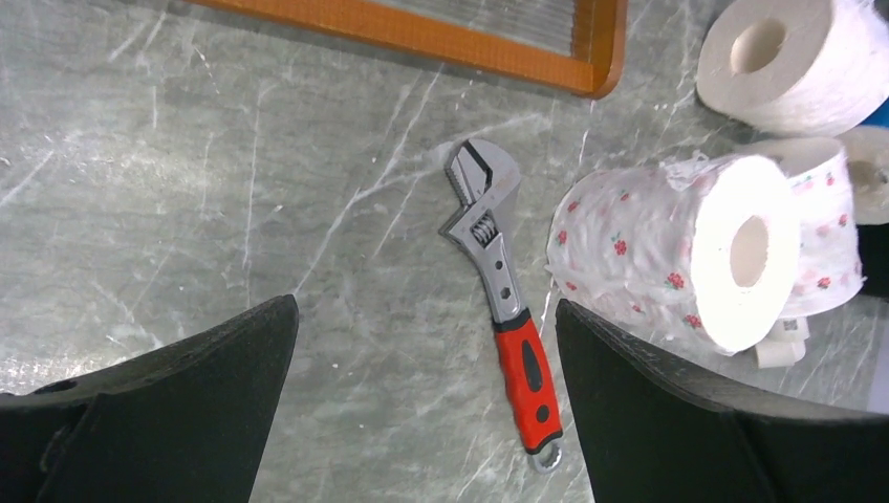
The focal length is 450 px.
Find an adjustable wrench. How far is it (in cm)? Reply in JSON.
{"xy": [482, 170], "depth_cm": 29.0}
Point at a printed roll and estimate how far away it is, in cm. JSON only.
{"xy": [674, 245], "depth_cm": 24.5}
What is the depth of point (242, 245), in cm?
24.4
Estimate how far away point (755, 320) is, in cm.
26.7
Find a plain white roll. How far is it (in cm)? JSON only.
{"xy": [795, 55], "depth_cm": 32.7}
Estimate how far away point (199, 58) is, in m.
0.227
